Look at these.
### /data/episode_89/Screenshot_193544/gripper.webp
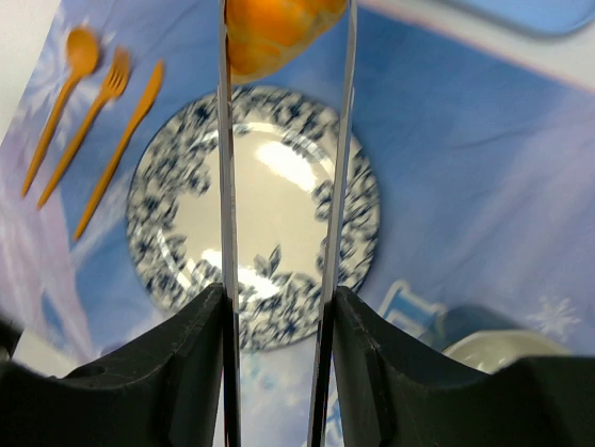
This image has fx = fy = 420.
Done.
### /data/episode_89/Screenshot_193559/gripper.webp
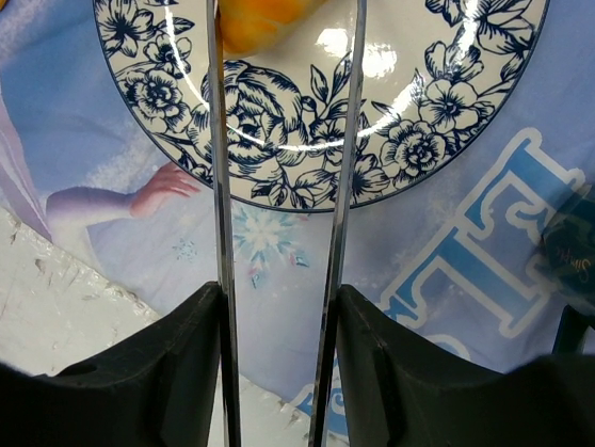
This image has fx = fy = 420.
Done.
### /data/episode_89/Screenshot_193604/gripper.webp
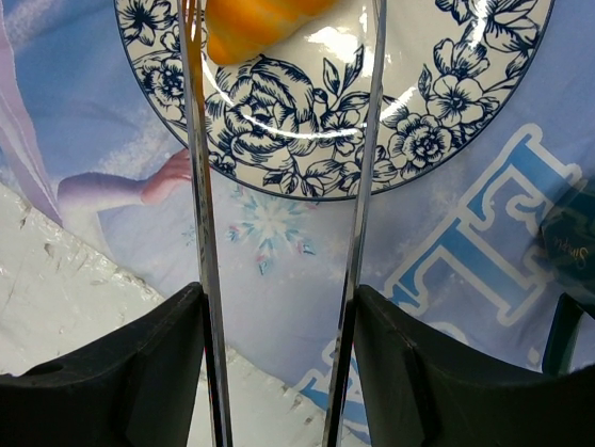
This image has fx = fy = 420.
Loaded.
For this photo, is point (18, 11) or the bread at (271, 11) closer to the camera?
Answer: bread at (271, 11)
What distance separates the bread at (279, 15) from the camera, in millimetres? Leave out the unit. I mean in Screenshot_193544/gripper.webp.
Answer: 176
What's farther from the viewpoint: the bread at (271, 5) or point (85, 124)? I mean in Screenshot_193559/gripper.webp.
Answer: point (85, 124)
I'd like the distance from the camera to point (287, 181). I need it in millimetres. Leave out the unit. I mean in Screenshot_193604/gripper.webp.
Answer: 235
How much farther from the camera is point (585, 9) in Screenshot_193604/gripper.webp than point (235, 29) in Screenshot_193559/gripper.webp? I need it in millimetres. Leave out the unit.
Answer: 34
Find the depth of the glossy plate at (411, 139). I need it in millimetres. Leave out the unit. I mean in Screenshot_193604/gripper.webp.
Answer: 231
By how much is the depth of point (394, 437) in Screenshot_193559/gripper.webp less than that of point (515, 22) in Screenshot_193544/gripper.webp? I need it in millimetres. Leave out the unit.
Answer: 252
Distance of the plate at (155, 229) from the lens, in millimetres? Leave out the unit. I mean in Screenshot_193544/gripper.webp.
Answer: 367
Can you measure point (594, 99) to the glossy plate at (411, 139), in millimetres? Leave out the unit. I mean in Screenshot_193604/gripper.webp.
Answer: 97
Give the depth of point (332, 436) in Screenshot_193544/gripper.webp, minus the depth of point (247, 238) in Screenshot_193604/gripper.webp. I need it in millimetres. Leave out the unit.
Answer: 82
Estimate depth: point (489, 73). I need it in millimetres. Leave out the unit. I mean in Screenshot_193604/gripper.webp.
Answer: 217
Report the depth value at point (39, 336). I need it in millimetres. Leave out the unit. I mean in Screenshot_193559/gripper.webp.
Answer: 289
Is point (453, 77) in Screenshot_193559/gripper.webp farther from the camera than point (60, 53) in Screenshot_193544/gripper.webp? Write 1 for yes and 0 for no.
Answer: 0
